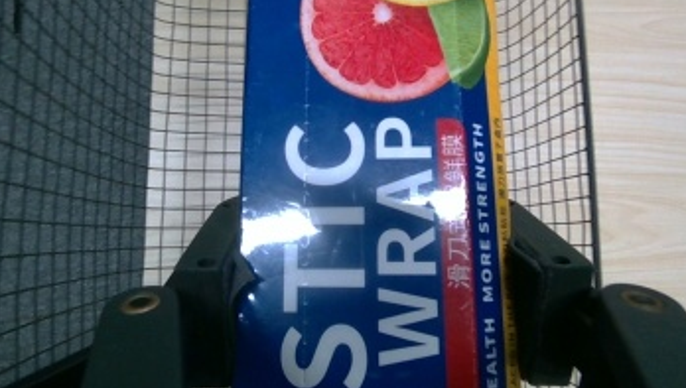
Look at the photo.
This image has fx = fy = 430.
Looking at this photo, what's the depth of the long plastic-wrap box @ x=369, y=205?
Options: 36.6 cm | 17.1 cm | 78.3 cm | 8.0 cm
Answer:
8.0 cm
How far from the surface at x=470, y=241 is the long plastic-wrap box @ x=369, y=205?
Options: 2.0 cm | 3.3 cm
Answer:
2.0 cm
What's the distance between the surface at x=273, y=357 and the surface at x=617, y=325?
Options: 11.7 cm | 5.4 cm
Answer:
5.4 cm
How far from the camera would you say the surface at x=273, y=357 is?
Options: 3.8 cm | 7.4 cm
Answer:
7.4 cm
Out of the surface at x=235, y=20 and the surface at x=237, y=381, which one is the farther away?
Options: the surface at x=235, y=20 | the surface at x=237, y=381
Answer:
the surface at x=235, y=20
